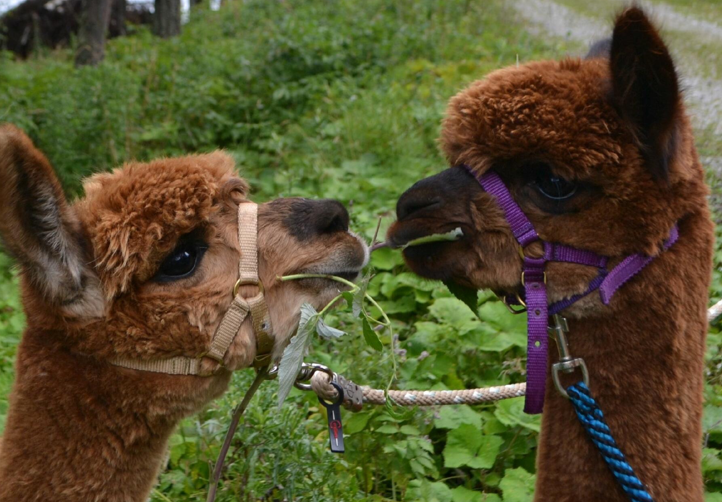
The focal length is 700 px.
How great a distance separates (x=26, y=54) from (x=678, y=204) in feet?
58.5

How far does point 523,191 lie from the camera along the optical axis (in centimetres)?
206

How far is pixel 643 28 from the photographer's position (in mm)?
1776

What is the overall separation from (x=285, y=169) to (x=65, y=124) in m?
2.45

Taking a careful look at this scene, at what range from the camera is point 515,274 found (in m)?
2.08

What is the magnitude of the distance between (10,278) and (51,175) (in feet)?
14.6

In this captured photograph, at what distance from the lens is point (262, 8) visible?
13.2 metres

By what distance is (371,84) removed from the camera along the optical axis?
7.41 metres

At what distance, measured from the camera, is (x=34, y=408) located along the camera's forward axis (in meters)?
1.90

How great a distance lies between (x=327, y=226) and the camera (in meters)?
2.23

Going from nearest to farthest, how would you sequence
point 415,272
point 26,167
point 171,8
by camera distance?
point 26,167 < point 415,272 < point 171,8

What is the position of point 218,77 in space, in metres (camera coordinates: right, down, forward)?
(-1.67, -2.03, 8.10)

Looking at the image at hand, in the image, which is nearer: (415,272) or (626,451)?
(626,451)

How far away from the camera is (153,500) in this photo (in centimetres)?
283

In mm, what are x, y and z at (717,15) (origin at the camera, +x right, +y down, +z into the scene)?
(3637, -2408, 7126)

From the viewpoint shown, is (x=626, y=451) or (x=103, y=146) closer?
(x=626, y=451)

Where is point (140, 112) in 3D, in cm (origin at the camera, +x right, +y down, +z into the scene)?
(-241, -152, 758)

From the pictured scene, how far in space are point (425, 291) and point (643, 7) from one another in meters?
2.30

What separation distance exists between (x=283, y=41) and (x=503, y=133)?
6376mm

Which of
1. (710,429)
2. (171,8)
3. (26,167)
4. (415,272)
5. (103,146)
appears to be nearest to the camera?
(26,167)

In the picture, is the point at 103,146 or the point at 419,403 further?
the point at 103,146

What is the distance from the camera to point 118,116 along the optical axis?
23.4 feet

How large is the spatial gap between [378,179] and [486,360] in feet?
6.74
